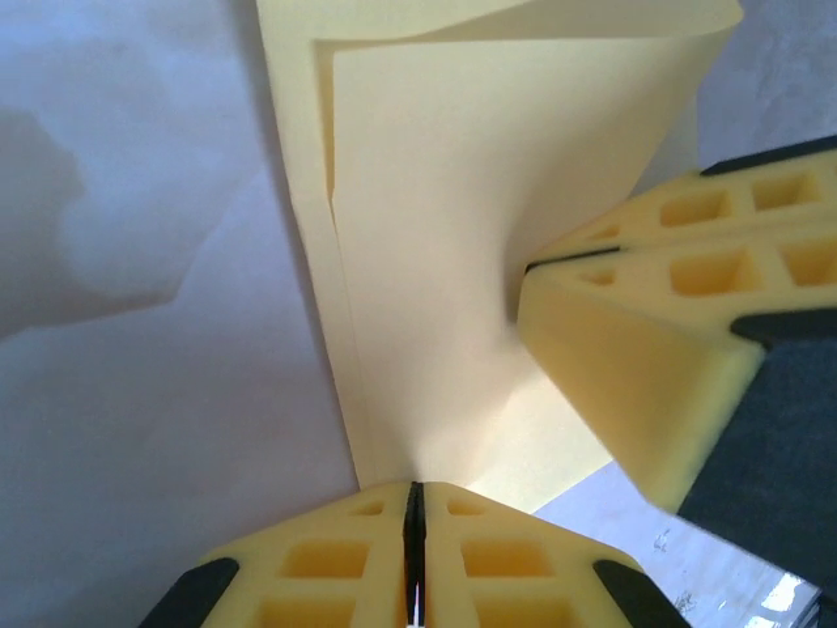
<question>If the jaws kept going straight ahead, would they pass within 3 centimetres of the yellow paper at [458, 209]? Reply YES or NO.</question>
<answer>NO</answer>
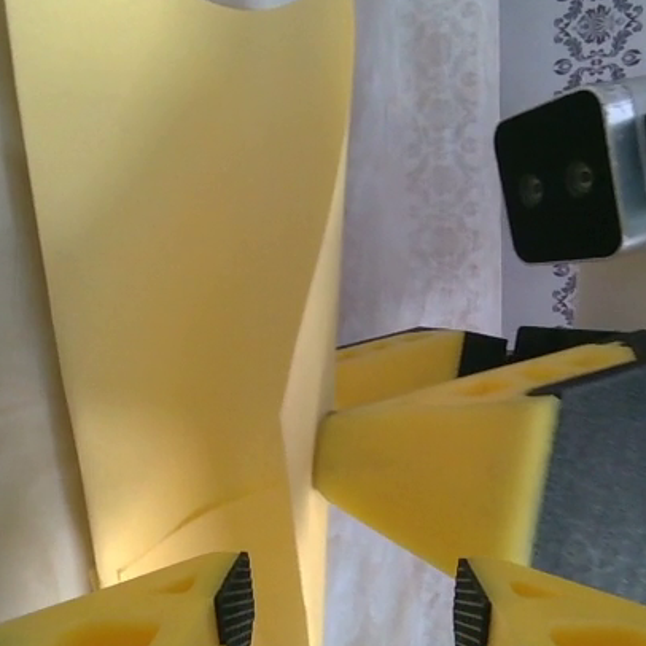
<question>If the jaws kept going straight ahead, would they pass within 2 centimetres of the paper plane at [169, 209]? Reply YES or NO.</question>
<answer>NO</answer>
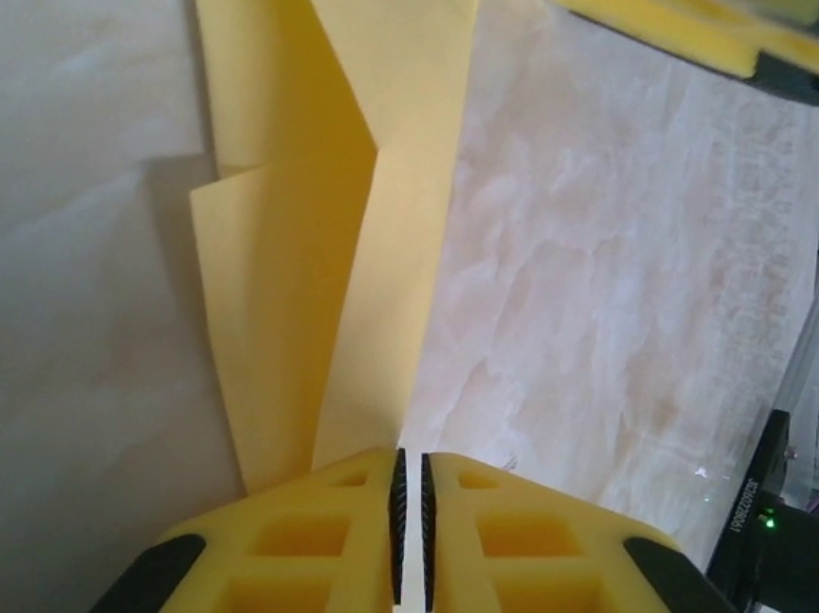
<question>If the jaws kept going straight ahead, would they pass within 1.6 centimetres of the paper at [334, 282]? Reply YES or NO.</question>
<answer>NO</answer>
